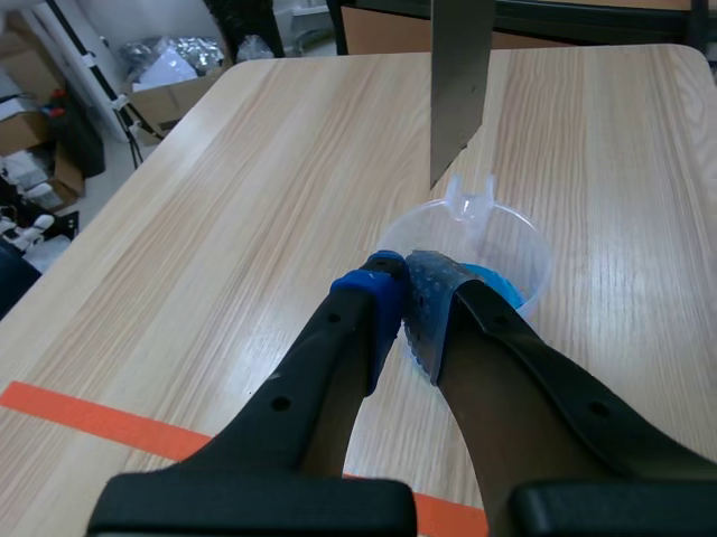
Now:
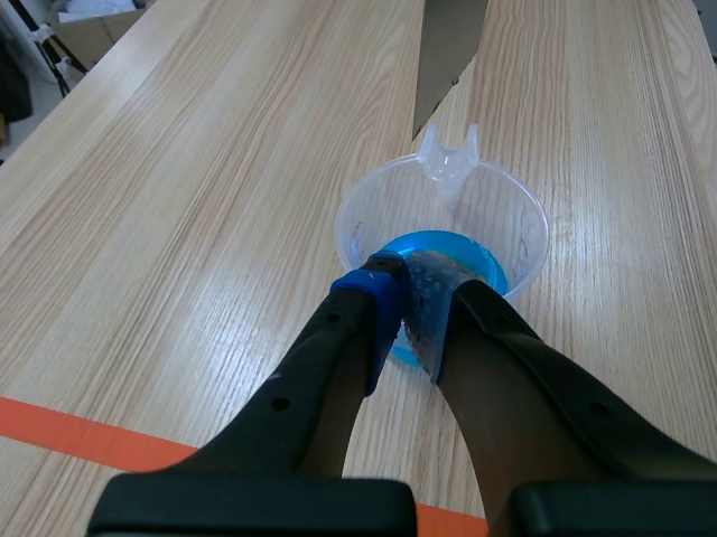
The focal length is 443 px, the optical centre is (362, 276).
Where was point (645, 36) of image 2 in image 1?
[658, 89]
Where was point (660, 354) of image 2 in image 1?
[671, 373]
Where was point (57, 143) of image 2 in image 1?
[141, 195]
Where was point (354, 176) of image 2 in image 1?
[391, 218]
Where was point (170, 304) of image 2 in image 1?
[233, 328]
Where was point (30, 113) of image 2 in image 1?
[103, 169]
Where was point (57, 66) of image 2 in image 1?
[130, 128]
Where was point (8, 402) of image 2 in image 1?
[101, 407]
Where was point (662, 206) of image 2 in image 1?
[674, 240]
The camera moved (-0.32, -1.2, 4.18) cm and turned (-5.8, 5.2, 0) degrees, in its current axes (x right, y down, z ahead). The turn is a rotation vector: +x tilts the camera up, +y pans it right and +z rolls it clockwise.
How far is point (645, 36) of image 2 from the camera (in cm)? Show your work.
Match in image 1: (658, 89)
Lens distortion: small
Corrected for the turn = (658, 89) rotated by (5.8, -5.2, 0) degrees = (615, 46)
Disparity in x = 615 - 645 = -30 px
Pixels from centre = 615 - 362 = 253 px
Depth = (focal length × move right - pixels from centre × move ahead) / disparity = (443 × (-0.32) - 253 × 4.18) / (-30) = (-141.76 - 1057.54) / (-30) = -1199.3 / (-30) = 40.0 cm
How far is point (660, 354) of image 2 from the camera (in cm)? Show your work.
Match in image 1: (671, 373)
Lens distortion: small
Corrected for the turn = (671, 373) rotated by (5.8, -5.2, 0) degrees = (610, 323)
Disparity in x = 610 - 660 = -50 px
Pixels from centre = 610 - 362 = 248 px
Depth = (focal length × move right - pixels from centre × move ahead) / disparity = (443 × (-0.32) - 248 × 4.18) / (-50) = (-141.76 - 1036.64) / (-50) = -1178.4 / (-50) = 23.6 cm
